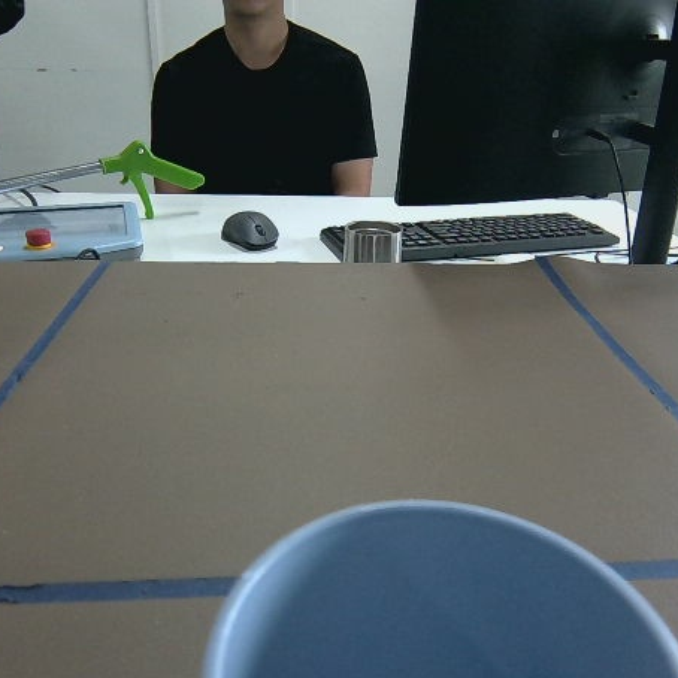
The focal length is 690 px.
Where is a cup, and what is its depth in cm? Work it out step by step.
Position in the image: (372, 242)
Opposite edges: (344, 241), (400, 241)
Apparent span = 400 - 344 = 56 px
True span ≈ 5.7 cm
Distance from the camera = focal length * true span / apparent span = 690 * 5.7 / 56 = 70.2 cm
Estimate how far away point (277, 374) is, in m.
0.44
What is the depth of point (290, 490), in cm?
33.3
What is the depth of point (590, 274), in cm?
63.8
